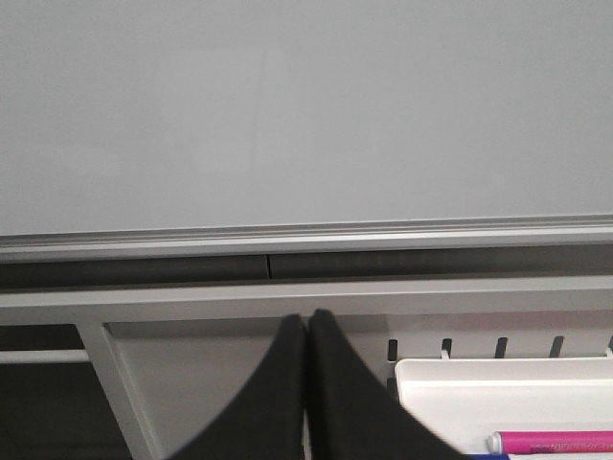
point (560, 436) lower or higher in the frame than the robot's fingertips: Lower.
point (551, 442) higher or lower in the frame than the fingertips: Lower.
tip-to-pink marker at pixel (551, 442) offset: 17 cm to the right, 18 cm down, 15 cm forward.
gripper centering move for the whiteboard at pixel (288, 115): 1 cm to the left, 3 cm up.
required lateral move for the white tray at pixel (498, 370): Right.
